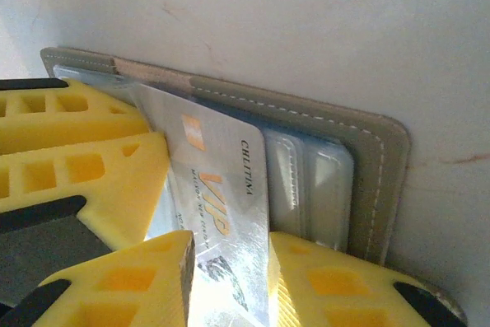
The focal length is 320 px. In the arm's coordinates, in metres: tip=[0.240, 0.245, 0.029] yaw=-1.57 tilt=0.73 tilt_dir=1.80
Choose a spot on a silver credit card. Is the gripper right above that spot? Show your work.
Silver credit card: pixel (218, 170)
Where the gripper would land: (252, 221)
Error right in the image ≈ -0.015 m
Error up in the image ≈ 0.012 m
Image right, in the arm's axes = (cos(yaw), sin(yaw)) = (cos(-1.57), sin(-1.57)) = (0.001, -1.000)
Image up, in the arm's axes = (-sin(yaw), cos(yaw)) = (1.000, 0.001)
Move = error right · image right + error up · image up = -0.015 · (0.001, -1.000) + 0.012 · (1.000, 0.001) = (0.012, 0.015) m
Goal = tip + move = (0.240, 0.245) + (0.012, 0.015) = (0.252, 0.260) m
Length of the move = √(0.012² + 0.015²) = 0.019 m
Lined up (within 0.02 m)? 0.019 < 0.02, so yes
